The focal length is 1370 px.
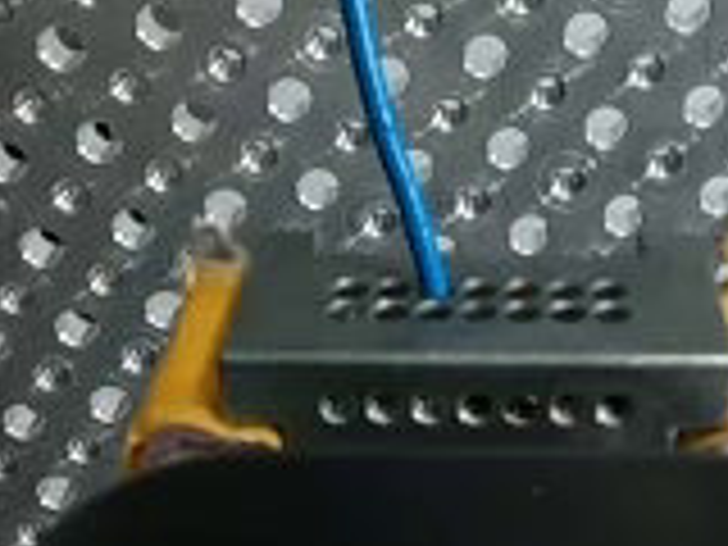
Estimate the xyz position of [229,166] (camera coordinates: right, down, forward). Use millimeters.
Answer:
(-29, -23, 296)

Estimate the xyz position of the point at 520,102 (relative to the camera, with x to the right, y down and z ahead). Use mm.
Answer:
(34, -37, 291)

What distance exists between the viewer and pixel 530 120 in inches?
11.58

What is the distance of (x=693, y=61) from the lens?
0.287 metres

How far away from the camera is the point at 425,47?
282 millimetres

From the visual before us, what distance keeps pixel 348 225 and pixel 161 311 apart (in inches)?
1.83

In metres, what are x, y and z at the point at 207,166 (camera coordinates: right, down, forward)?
(-0.033, -0.023, 0.295)

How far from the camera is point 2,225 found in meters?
0.297

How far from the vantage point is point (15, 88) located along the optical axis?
28.3cm

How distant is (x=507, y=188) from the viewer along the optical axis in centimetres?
30.5

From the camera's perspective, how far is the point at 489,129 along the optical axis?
0.964 feet

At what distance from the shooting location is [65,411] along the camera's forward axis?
317 millimetres

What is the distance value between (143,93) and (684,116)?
0.115 metres

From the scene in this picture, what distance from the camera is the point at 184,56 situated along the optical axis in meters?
0.281

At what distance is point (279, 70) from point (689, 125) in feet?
0.294
